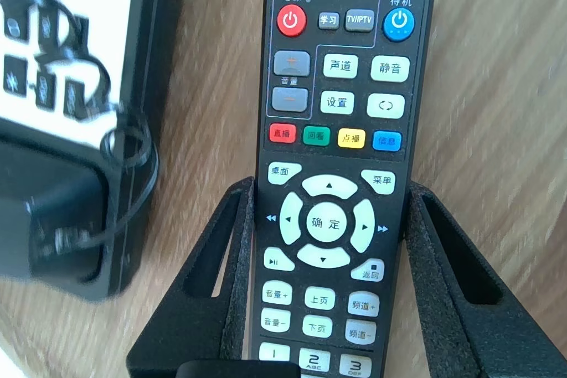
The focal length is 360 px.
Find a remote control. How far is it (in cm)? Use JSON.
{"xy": [333, 110], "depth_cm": 11.2}
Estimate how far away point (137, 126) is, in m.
0.14
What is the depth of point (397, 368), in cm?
15.4
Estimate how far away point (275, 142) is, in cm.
11.7
